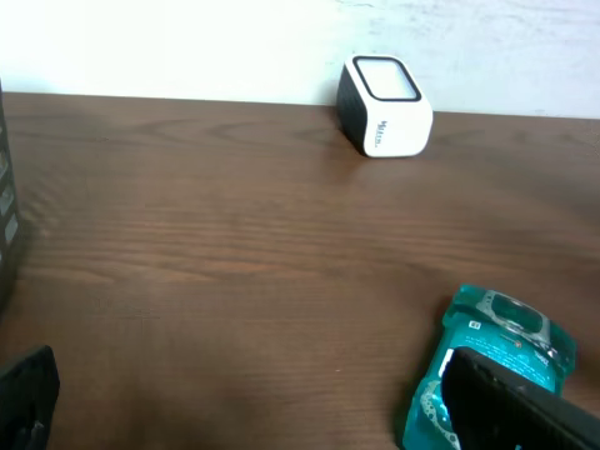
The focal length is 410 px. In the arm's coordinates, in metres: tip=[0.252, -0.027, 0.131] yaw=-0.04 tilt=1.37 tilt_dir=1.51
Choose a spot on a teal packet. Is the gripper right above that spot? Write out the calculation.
Teal packet: at (493, 324)
Where the gripper would land: below the image
Gap right in the image ≈ 0.166 m
Gap up in the image ≈ 0.108 m
Image right, in the arm's axes = (cos(yaw), sin(yaw)) = (cos(-0.04), sin(-0.04)) = (0.999, -0.040)
Image up, in the arm's axes = (-sin(yaw), cos(yaw)) = (0.040, 0.999)
Move = gap right × image right + gap up × image up = 0.166 × (0.999, -0.040) + 0.108 × (0.040, 0.999) = (0.170, 0.101) m
Target = tip + move = (0.252, -0.027) + (0.170, 0.101) = (0.422, 0.074) m
Distance to move = √(0.170² + 0.101²) = 0.198 m
Lined up (within 0.02 m)? 0.198 ≥ 0.02, so no
